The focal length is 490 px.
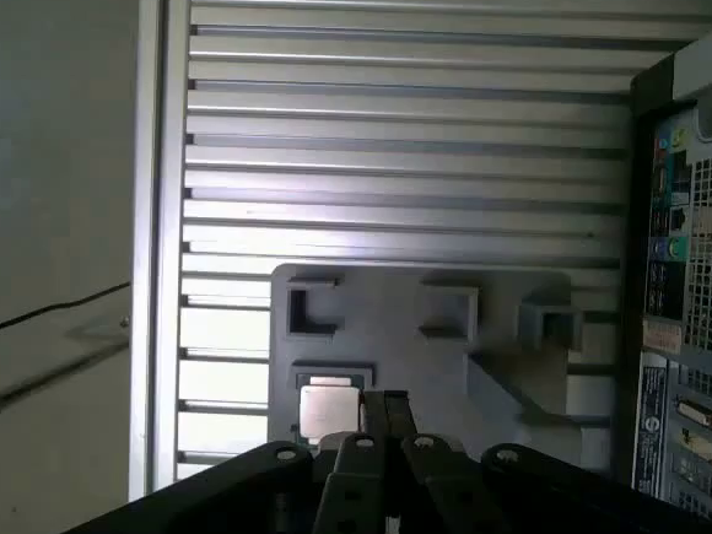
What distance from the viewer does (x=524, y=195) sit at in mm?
354

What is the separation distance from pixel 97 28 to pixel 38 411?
38.06 inches

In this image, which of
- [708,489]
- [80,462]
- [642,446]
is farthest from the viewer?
[80,462]

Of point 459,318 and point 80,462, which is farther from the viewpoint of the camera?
point 80,462

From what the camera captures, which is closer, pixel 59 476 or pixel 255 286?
pixel 255 286

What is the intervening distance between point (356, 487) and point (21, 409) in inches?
56.37

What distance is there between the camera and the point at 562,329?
0.324 m

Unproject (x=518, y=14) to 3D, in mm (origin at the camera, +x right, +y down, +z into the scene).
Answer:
(117, -182, 347)

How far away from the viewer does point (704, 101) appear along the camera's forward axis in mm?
288

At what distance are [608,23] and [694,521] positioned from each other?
36.3cm

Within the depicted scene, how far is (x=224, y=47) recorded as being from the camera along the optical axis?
0.349m

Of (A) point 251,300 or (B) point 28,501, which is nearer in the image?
(A) point 251,300

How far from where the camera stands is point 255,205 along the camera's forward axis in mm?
355

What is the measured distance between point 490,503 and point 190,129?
0.335 meters

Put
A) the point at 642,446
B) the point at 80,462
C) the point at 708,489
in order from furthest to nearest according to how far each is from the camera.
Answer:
the point at 80,462
the point at 642,446
the point at 708,489

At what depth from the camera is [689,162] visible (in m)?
0.300

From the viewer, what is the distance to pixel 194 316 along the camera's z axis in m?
0.359

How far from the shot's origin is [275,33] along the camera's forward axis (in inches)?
13.76

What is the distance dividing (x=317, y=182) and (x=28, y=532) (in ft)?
4.612

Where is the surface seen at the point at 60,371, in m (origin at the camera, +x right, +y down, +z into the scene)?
(-0.372, 0.131, 0.599)

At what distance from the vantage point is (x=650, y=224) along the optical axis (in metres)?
0.335

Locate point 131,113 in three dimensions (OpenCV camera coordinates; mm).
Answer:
(-552, -378, 1173)

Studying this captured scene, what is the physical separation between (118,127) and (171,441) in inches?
41.01
